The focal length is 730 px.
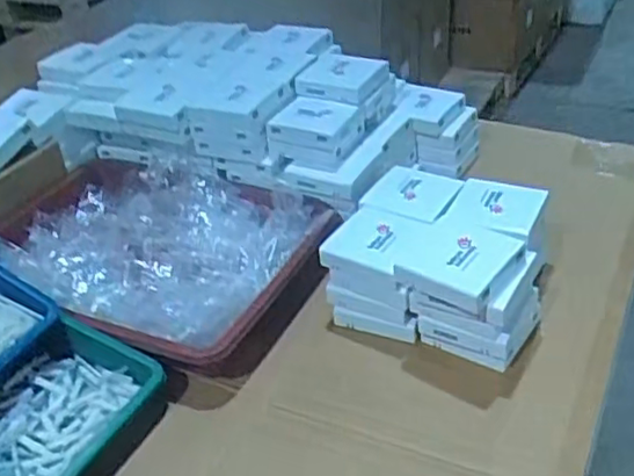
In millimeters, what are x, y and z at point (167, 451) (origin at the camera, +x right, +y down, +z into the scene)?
(-119, 170, 590)

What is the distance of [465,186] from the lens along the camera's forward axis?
731 millimetres

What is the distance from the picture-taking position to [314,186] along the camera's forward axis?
0.788 meters

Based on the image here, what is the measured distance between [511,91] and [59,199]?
1889mm

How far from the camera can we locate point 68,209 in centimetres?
86.3

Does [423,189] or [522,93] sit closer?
[423,189]

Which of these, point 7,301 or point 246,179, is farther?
point 246,179

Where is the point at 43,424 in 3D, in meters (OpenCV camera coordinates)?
(-0.227, 0.155, 0.618)

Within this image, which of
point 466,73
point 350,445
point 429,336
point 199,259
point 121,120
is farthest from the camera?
point 466,73

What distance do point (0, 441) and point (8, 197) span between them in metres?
0.315

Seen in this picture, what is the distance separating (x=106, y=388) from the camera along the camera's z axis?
2.143ft

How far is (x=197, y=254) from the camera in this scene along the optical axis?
0.781m

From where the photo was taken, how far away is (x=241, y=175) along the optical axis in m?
0.828

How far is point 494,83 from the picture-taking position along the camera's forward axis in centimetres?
238.5

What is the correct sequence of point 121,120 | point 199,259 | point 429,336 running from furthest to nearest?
point 121,120, point 199,259, point 429,336

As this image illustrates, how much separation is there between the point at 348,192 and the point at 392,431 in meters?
0.261

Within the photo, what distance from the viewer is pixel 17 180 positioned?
826mm

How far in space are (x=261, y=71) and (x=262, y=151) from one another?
3.86 inches

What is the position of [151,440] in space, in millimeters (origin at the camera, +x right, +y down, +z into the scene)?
(-134, 163, 596)

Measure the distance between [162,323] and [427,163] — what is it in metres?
0.357

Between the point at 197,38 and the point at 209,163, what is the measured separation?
0.223m

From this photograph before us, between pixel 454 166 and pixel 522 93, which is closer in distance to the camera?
pixel 454 166

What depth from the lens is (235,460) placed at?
1.941ft
